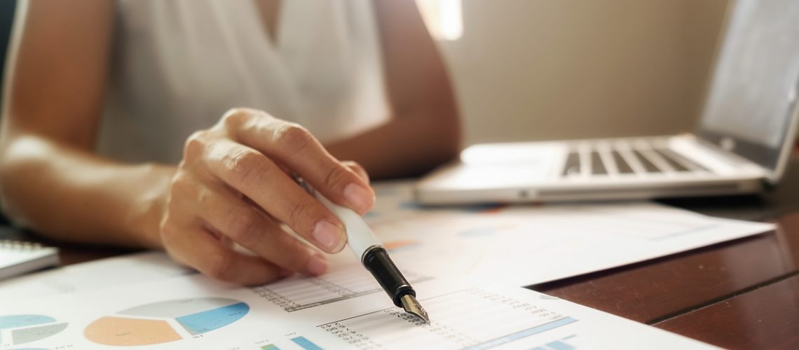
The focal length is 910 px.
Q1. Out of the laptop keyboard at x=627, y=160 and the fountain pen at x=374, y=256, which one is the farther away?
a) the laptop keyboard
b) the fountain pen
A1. a

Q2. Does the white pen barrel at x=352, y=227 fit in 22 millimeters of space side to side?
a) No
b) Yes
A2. b

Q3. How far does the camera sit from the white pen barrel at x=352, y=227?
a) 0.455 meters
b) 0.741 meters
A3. a

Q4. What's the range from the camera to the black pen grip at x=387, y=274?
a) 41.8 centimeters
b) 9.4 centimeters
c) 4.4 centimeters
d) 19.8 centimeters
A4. a

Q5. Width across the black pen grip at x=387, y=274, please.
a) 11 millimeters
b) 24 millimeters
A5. a

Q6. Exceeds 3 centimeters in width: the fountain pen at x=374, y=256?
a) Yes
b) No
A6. b

